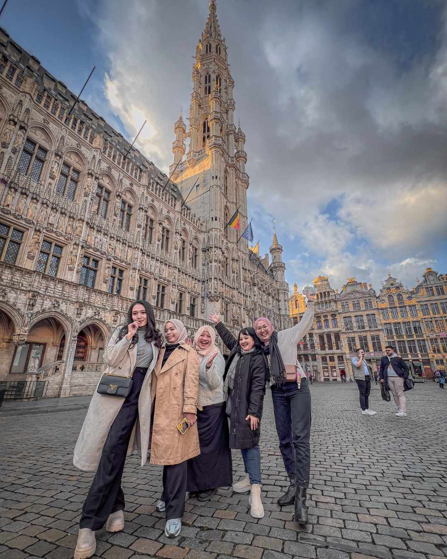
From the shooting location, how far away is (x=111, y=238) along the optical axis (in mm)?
16281

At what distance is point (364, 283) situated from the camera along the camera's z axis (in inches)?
1876

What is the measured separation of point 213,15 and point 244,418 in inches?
2582

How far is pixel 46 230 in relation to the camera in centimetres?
1280

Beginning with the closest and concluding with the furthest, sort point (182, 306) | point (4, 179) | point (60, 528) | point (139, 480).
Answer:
1. point (60, 528)
2. point (139, 480)
3. point (4, 179)
4. point (182, 306)

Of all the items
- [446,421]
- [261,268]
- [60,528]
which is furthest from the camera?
[261,268]

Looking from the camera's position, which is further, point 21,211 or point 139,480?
point 21,211

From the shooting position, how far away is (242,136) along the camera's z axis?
38.2 meters

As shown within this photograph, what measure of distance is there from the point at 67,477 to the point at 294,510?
3.07 metres

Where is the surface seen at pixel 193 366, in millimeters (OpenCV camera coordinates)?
(-326, 928, 2746)

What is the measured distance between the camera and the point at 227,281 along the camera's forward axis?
26453 mm

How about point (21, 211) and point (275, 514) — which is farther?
point (21, 211)

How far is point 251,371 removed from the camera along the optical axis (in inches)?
121

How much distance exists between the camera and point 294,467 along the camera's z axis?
294cm

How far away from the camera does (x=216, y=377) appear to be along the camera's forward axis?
3.11m

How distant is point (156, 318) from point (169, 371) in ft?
53.5

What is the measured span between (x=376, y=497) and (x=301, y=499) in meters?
1.11

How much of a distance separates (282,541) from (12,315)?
501 inches

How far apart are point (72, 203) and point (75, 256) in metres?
3.14

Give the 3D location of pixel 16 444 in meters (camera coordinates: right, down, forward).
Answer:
(-3.99, 3.19, 4.96)

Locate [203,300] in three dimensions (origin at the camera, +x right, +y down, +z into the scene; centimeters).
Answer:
(-185, 192, 2316)

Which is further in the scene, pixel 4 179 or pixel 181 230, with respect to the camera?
pixel 181 230

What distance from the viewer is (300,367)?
130 inches
